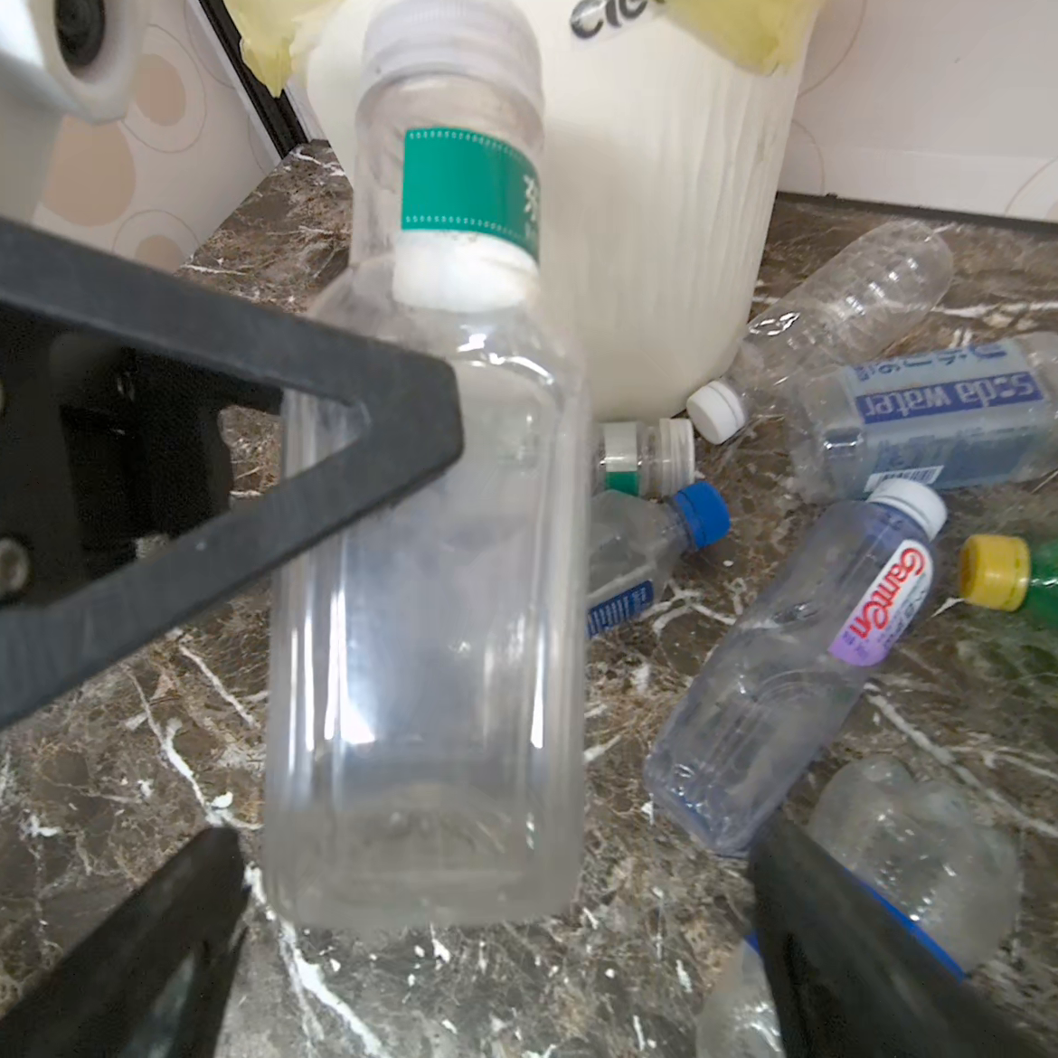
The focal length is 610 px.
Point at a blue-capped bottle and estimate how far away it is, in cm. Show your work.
Pixel: (977, 415)
Edge pixels: (971, 346), (996, 483)
Span in pixels = √((996 - 971)² + (483 - 346)²) = 139 px
Real span ≈ 6.4 cm
Depth = focal length · real span / span in pixels = 610 · 6.4 / 139 = 28.1 cm
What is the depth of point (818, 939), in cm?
7.6
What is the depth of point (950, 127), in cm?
41.3
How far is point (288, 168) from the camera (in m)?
0.678
